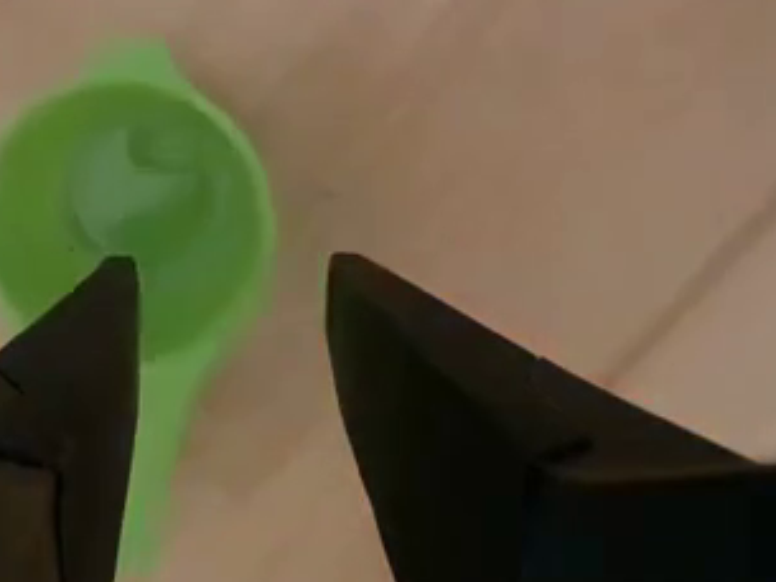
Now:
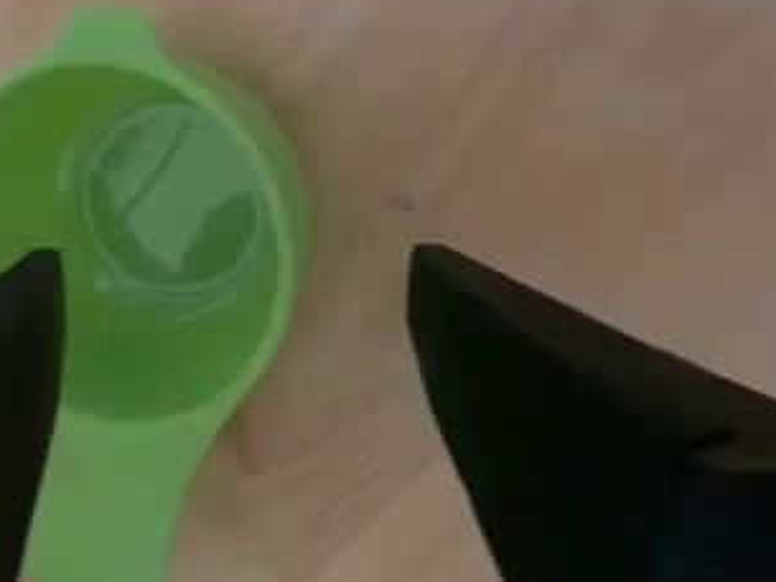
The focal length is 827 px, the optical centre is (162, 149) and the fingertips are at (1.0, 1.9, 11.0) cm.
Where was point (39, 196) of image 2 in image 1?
[44, 195]
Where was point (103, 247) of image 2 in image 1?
[94, 234]
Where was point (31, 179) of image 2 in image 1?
[42, 180]
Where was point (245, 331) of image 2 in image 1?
[208, 300]
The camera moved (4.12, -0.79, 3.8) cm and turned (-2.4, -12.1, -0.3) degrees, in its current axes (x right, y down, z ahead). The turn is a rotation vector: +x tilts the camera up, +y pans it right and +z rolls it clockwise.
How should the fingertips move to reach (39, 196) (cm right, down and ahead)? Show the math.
Match in image 1: (44, 195)
Lens distortion: small
Without the rotation = (44, 195) rotated by (2.4, 12.1, 0.3) degrees = (219, 160)
Parallax in x = 219 − 39 = 180 px
Pixels from centre = 219 − 162 = 57 px
Depth = (focal length × move right − pixels from centre × move ahead) ÷ parallax = (827 × 4.12 − 57 × 3.8) ÷ 180 = (3407.24 − 216.6) ÷ 180 = 3190.64 ÷ 180 = 17.7 cm
Right of the camera = (x − centre x) × depth ÷ focal length = (39 − 162) × 17.7 ÷ 827 = -2.6 cm
Down from the camera = (y − centre y) × depth ÷ focal length = (196 − 149) × 17.7 ÷ 827 = 1.0 cm
From the fingertips = (right, down, depth) − fingertips = (-2.6, 1.0, 17.7) − (1.0, 1.9, 11.0) = (-3.6, -0.9, 6.7) cm
If I closed now, would that point be between the fingertips? no
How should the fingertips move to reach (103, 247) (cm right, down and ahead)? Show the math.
Match in image 1: (94, 234)
Lens distortion: small
Without the rotation = (94, 234) rotated by (2.4, 12.1, 0.3) degrees = (269, 199)
Parallax in x = 269 − 103 = 166 px
Pixels from centre = 269 − 162 = 107 px
Depth = (focal length × move right − pixels from centre × move ahead) ÷ parallax = (827 × 4.12 − 107 × 3.8) ÷ 166 = (3407.24 − 406.6) ÷ 166 = 3000.64 ÷ 166 = 18.1 cm
Right of the camera = (x − centre x) × depth ÷ focal length = (103 − 162) × 18.1 ÷ 827 = -1.3 cm
Down from the camera = (y − centre y) × depth ÷ focal length = (247 − 149) × 18.1 ÷ 827 = 2.1 cm
From the fingertips = (right, down, depth) − fingertips = (-1.3, 2.1, 18.1) − (1.0, 1.9, 11.0) = (-2.3, 0.2, 7.1) cm
If I closed now, would that point be between the fingertips? no
